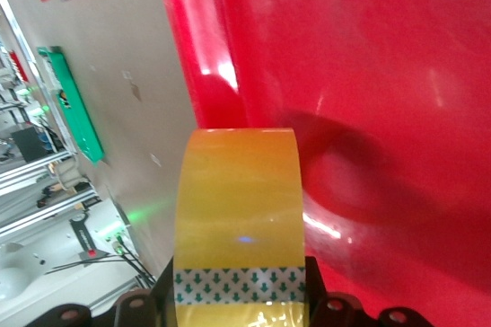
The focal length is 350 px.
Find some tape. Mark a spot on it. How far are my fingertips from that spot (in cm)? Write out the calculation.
Where the fingertips would meet: pixel (246, 274), depth ≈ 16.4 cm
Tape: pixel (239, 201), depth ≈ 13.2 cm
Forward = object depth − fingertip depth = 13.2 − 16.4 = -3.2 cm
Right of the fingertips ≈ -0.1 cm
Down from the fingertips ≈ -3.9 cm
Straight-line distance = √(forward² + right² + down²) = √((-3.2)² + (-0.1)² + (-3.9)²) = 5.0 cm
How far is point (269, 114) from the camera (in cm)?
22.9
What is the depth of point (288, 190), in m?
0.134
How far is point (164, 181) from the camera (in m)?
0.525
